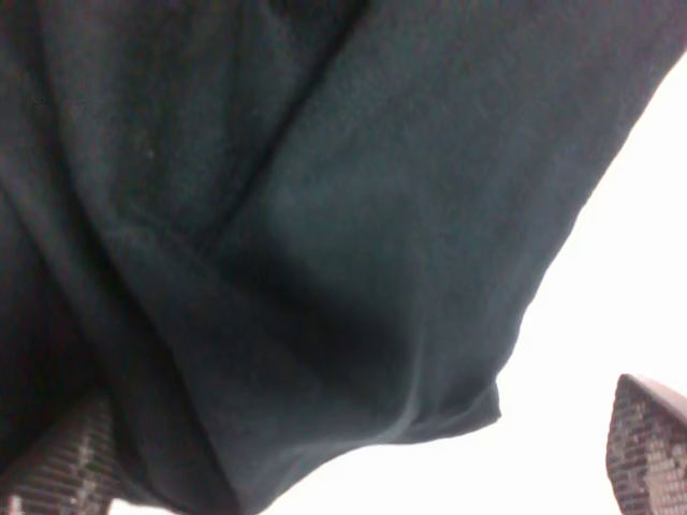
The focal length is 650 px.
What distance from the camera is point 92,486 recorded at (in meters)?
0.100

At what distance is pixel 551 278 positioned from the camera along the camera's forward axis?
18.1 cm

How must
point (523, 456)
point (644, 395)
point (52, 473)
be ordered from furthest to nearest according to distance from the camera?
point (523, 456) > point (644, 395) > point (52, 473)

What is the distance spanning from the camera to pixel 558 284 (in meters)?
0.183

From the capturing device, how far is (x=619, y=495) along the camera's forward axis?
0.118m

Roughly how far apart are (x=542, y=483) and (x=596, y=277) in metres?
0.074

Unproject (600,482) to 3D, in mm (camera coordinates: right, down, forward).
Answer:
(86, 76, 224)

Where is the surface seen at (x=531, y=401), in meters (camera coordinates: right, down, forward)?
(0.056, 0.043, 0.198)

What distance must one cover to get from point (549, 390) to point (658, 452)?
0.094 m

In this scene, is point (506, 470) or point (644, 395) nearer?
point (644, 395)

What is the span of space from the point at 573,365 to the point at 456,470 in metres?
0.048

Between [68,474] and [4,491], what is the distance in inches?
0.46

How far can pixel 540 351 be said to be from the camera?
191 mm

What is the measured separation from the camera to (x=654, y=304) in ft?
0.647

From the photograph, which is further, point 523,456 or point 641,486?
point 523,456

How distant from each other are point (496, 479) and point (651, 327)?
0.067 metres

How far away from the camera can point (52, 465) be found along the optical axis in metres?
0.089

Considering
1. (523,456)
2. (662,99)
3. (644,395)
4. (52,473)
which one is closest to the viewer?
(52,473)

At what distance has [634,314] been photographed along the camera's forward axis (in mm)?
197

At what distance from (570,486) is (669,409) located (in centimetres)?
12.8

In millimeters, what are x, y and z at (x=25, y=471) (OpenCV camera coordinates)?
(-42, 28, 86)

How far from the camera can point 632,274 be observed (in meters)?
0.190

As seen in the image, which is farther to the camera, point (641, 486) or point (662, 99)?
point (662, 99)
